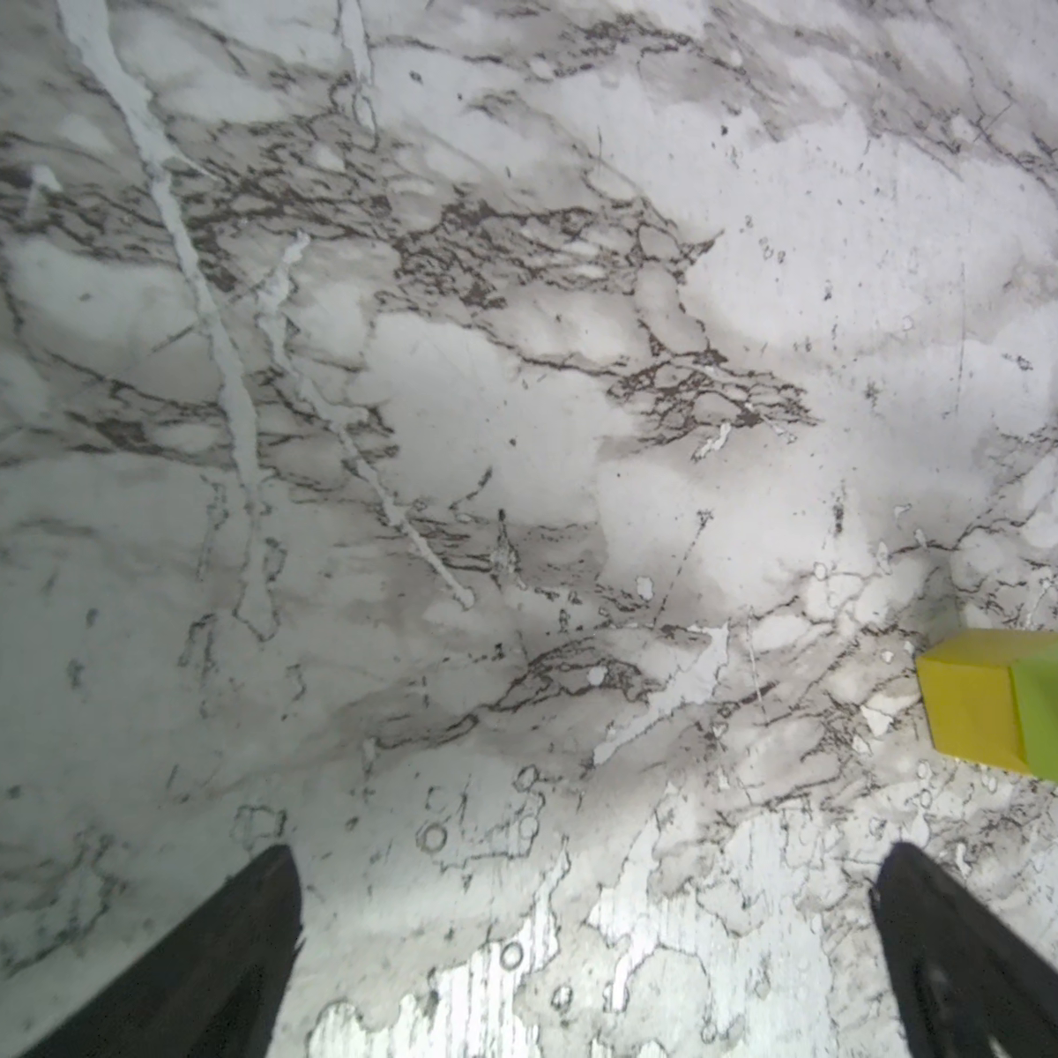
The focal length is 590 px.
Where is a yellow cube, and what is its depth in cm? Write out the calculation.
Position in the image: (968, 707)
Opposite edges: (962, 757), (995, 629)
Size in the image = sqrt((995 - 962)^2 + (757 - 629)^2) = 132 px
True size ≈ 3.8 cm
Distance from the camera = focal length * true size / size in the image = 590 * 3.8 / 132 = 17.0 cm
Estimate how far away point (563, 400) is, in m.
0.144
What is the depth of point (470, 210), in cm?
13.8
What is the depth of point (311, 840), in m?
0.114
